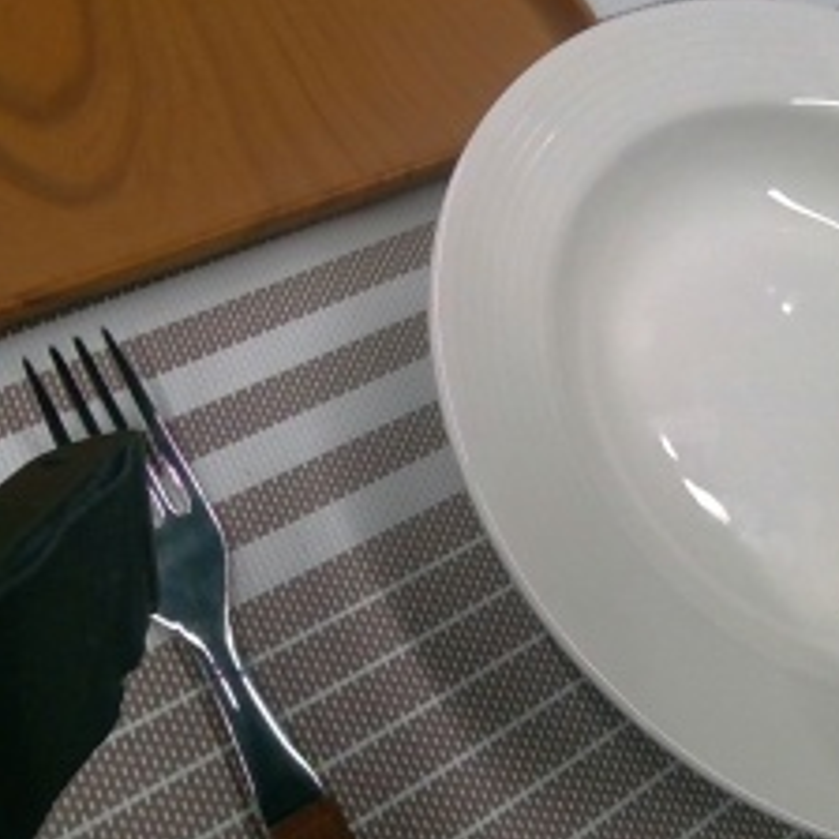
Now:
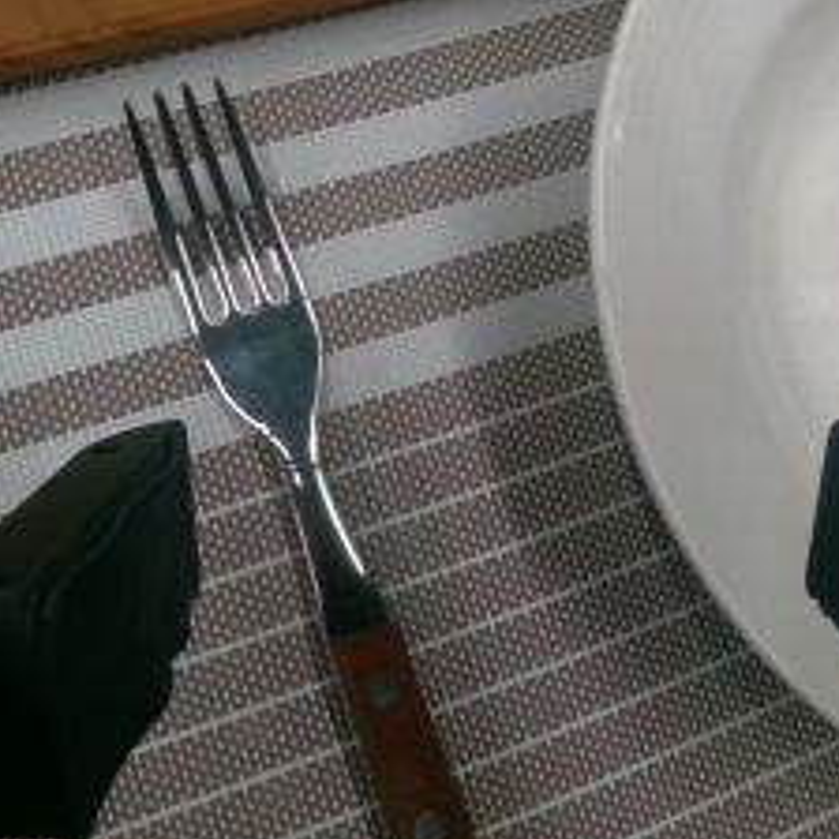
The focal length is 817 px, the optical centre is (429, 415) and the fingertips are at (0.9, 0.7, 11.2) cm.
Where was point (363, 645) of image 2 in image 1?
[300, 825]
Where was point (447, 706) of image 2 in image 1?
out of view
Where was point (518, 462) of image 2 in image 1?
[425, 620]
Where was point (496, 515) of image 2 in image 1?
[413, 674]
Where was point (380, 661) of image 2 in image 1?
[319, 838]
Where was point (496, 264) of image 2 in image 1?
[375, 446]
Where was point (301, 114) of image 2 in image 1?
[184, 347]
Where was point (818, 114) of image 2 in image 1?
[617, 280]
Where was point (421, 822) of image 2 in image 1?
out of view
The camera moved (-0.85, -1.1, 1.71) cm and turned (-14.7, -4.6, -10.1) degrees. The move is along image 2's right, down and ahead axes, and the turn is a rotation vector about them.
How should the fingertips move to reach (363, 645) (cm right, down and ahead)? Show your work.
Match in image 1: (300, 825)
Lens distortion: small
With the camera's turn undone = (300, 825) rotated by (14.7, 4.6, 10.1) degrees = (329, 566)
Disparity in y = 566 - 645 = -79 px
Pixels from centre = 566 - 415 = 151 px
Depth = (focal length · move down - pixels from centre · move ahead) / disparity = (817 · (-1.1) - 151 · 1.71) / (-79) = (-898.7 - 258.21) / (-79) = -1156.91 / (-79) = 14.6 cm
Right of the camera = (x - centre x) · depth / focal length = (363 - 429) · 14.6 / 817 = -1.2 cm
Down from the camera = (y - centre y) · depth / focal length = (645 - 415) · 14.6 / 817 = 4.1 cm
From the fingertips = (right, down, depth) - fingertips = (-1.2, 4.1, 14.6) - (0.9, 0.7, 11.2) = (-2.1, 3.4, 3.4) cm
Between the fingers? no
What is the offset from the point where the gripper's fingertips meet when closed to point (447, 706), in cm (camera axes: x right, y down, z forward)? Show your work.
Match in image 1: out of view, so can't triangulate
Depth by eye ≈ 16.3 cm
Right of the camera = (x - centre x) · depth / focal length = (447 - 429) · 16.3 / 817 = 0.4 cm
Down from the camera = (y - centre y) · depth / focal length = (706 - 415) · 16.3 / 817 = 5.8 cm
From the fingertips = (right, down, depth) - fingertips = (0.4, 5.8, 16.3) - (0.9, 0.7, 11.2) = (-0.5, 5.1, 5.1) cm
Between the fingers? no
